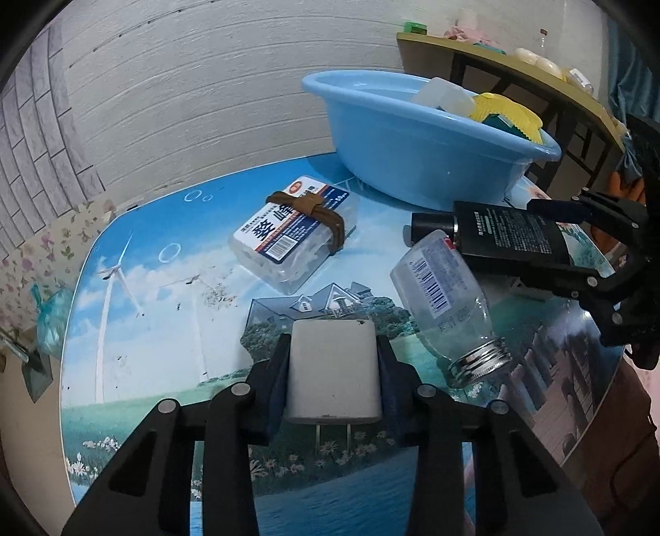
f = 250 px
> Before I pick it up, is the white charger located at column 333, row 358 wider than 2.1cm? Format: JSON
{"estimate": true}
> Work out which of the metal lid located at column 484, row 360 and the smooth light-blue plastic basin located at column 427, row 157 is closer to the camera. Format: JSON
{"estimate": "metal lid"}
